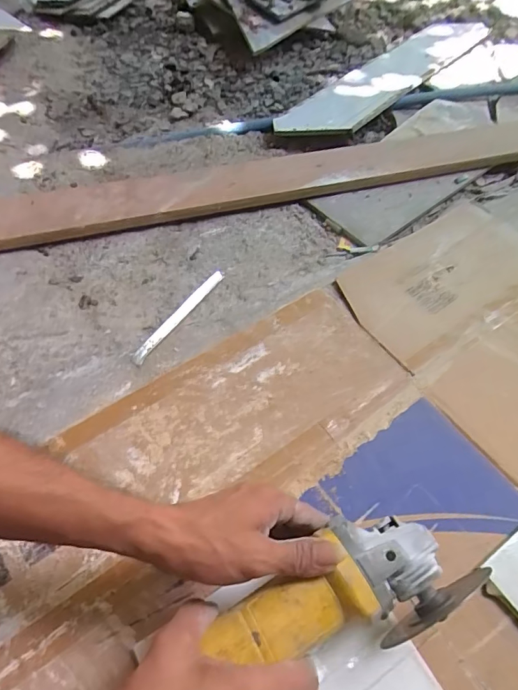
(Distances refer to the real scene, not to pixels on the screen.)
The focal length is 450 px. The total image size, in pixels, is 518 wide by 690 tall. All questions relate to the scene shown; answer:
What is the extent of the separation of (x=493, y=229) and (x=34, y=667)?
757 mm

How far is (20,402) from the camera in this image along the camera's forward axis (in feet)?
1.642

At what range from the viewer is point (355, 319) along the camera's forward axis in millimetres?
576

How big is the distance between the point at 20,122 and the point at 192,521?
0.844 meters

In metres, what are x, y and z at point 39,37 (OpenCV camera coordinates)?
(-0.483, -0.679, 0.990)

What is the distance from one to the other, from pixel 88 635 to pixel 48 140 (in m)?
0.791

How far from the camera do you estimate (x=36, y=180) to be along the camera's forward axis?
28.74 inches

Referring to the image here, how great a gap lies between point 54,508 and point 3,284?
427mm

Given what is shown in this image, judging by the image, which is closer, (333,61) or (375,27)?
(333,61)

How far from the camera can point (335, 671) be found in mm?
368

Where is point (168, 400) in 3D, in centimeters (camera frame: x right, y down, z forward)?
(-10.1, 6.2, 50.1)

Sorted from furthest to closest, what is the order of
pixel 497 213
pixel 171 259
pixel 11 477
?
pixel 497 213
pixel 171 259
pixel 11 477

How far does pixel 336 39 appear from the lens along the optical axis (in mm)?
1082

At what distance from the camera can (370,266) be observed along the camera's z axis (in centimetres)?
62.5

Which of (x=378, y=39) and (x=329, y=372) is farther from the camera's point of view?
(x=378, y=39)

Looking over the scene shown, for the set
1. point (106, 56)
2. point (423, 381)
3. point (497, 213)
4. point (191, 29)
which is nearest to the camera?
point (423, 381)

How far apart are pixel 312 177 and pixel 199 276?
0.252m

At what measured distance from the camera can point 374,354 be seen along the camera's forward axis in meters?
0.549

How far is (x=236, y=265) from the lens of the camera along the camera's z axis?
25.47 inches

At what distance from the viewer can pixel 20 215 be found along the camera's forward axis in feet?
2.079

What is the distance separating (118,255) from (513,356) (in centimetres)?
54.1

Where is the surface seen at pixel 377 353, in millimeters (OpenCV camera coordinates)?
(146, 11, 550)

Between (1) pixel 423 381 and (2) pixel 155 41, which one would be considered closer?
(1) pixel 423 381
